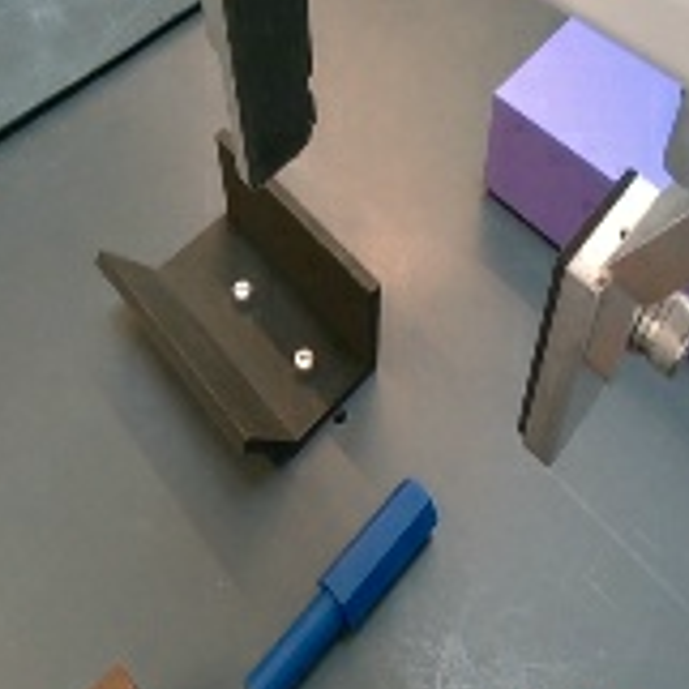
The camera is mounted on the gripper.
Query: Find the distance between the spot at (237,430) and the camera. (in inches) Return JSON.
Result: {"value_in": 11.6}
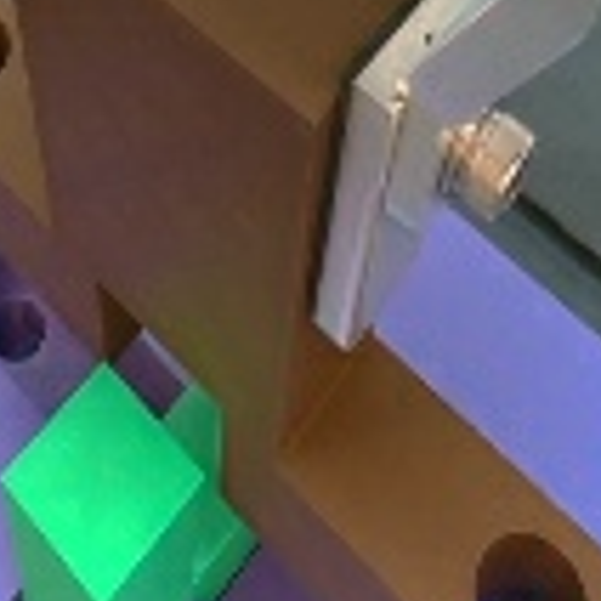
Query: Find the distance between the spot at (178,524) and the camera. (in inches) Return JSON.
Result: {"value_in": 7.1}
